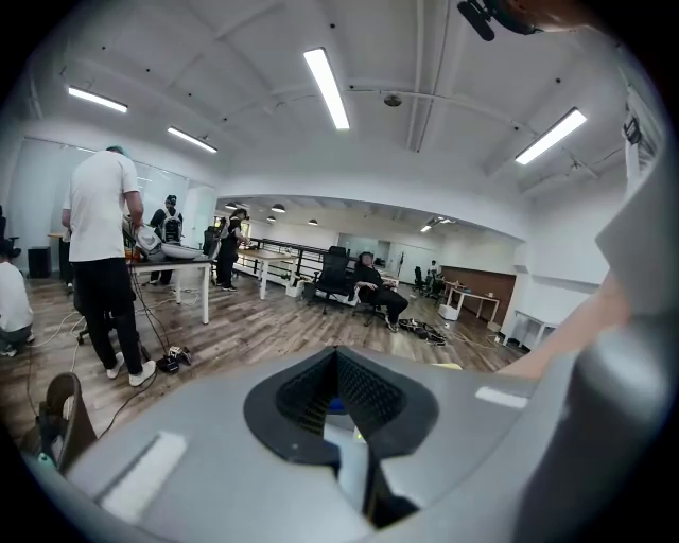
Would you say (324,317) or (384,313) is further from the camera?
(384,313)

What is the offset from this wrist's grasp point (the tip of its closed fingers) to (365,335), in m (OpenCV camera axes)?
(0.418, 0.900, 2.031)

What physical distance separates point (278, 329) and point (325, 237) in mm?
4125

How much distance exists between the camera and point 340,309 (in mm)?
2989

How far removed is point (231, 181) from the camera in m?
3.884

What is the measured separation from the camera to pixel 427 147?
2494 mm

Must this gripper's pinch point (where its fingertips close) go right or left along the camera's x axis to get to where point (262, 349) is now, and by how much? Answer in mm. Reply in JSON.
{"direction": "left", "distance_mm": 743}

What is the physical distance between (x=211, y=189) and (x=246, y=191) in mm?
1485

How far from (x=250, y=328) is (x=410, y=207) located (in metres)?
3.292

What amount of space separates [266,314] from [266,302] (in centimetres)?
45.2

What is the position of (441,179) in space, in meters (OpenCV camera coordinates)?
(2.097, -1.749, 2.573)

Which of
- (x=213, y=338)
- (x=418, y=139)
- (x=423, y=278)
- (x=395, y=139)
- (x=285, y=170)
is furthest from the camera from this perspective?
(x=423, y=278)

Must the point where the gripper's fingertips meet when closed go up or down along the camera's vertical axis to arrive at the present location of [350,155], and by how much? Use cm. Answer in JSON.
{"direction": "up", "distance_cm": 244.1}

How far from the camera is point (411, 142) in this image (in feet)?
8.041

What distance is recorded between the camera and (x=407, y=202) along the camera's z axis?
9.209ft

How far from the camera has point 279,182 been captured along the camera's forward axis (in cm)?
347.5

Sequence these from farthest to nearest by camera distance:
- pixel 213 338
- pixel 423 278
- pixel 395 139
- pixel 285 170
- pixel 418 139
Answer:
pixel 423 278 > pixel 285 170 > pixel 395 139 > pixel 418 139 > pixel 213 338

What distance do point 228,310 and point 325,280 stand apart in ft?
5.575

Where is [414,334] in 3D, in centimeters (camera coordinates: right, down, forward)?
(130.5, 109.8, 237.9)

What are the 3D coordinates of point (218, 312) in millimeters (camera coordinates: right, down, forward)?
(-1619, 609, 1885)

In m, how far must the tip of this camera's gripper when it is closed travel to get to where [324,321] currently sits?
2.370

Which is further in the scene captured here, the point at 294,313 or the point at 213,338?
the point at 294,313

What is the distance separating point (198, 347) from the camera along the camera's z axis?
116.0cm

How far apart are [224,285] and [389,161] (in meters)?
4.096

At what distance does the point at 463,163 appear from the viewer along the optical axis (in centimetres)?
238.9

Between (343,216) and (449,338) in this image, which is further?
(343,216)

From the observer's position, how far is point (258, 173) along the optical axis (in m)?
3.602
